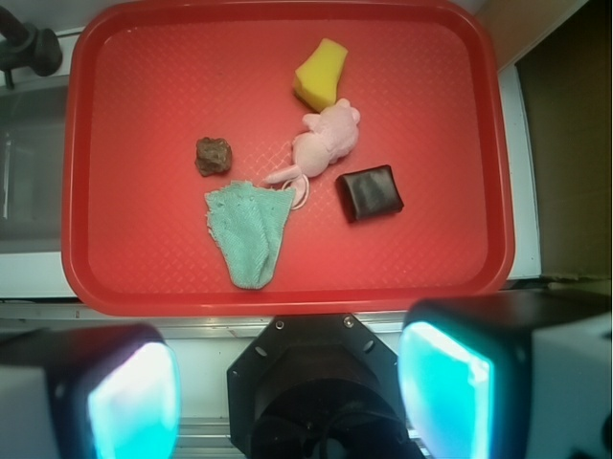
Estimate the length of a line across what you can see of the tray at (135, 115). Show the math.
Real size ≈ 40.2 cm
Opposite edges: (65, 158), (507, 158)
Size in the image = 507 − 65 = 442 px
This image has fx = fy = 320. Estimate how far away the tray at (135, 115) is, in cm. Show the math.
Depth = focal length × real size / size in the image = 320 × 40.2 / 442 = 29.1 cm
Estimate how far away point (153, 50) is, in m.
0.290
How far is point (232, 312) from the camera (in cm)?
26.7
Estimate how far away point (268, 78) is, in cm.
29.2
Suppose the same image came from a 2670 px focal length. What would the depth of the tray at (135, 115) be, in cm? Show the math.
Depth = focal length × real size / size in the image = 2670 × 40.2 / 442 = 242.8 cm
